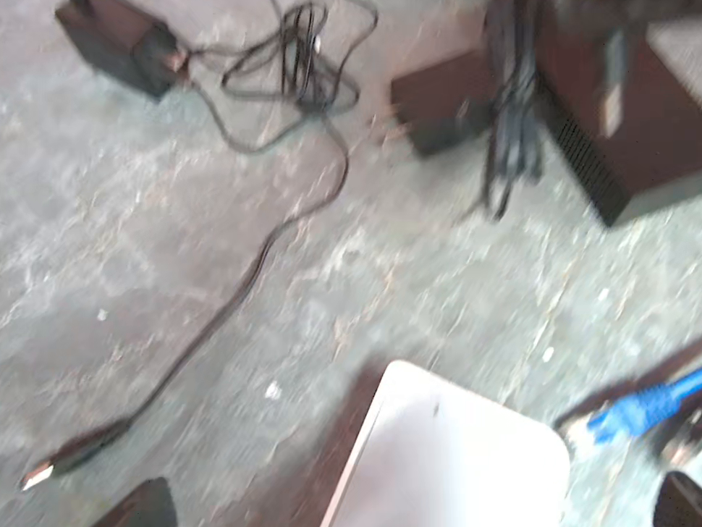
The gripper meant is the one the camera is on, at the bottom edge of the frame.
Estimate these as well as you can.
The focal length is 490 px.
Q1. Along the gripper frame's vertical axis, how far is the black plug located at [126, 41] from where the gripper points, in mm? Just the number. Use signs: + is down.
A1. -56

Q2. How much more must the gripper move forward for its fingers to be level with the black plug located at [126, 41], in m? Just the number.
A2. 0.184

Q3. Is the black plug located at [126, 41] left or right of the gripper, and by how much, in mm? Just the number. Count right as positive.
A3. -133

